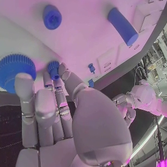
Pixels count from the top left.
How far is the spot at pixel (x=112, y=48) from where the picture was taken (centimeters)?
roughly 17.1 cm

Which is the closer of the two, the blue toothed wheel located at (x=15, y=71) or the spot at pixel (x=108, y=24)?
the blue toothed wheel located at (x=15, y=71)

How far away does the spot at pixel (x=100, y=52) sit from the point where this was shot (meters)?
roughly 0.166 m

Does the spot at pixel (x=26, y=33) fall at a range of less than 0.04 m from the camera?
no

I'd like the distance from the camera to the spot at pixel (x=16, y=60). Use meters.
roughly 0.064 m

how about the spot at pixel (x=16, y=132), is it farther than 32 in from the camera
no

